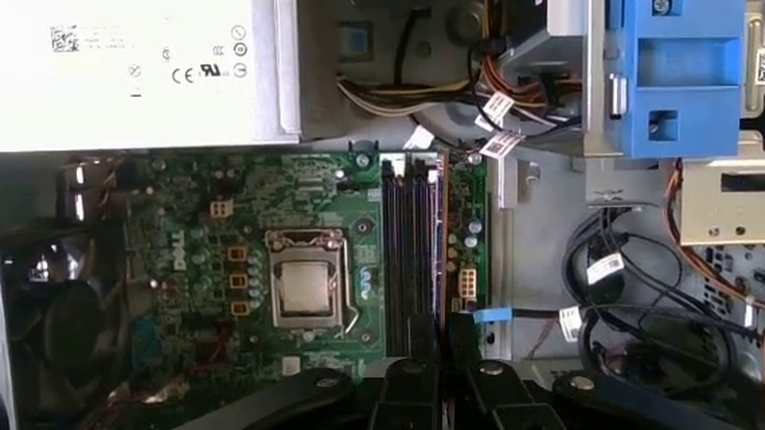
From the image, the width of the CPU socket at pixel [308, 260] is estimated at 5.0 cm.
